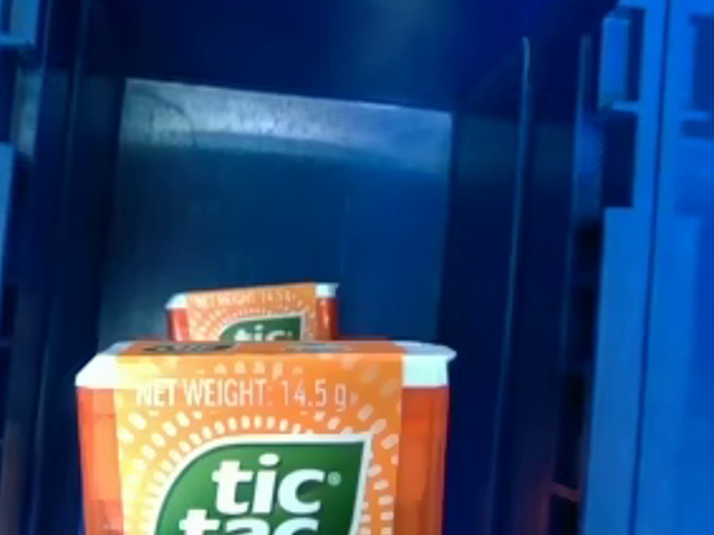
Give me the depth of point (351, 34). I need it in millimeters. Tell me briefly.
The photo places point (351, 34) at a depth of 163mm.
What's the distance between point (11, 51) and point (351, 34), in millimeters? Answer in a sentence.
The vector from point (11, 51) to point (351, 34) has a length of 71mm.
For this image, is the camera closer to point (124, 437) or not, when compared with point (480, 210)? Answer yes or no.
yes
